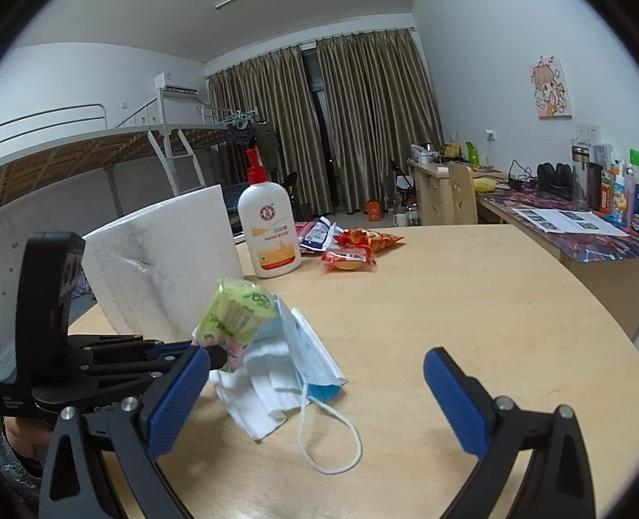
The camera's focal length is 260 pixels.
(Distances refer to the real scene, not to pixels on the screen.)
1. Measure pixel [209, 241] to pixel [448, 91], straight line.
3086mm
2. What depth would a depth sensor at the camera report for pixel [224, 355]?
178mm
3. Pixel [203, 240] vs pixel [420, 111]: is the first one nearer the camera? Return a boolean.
True
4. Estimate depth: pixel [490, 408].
60mm
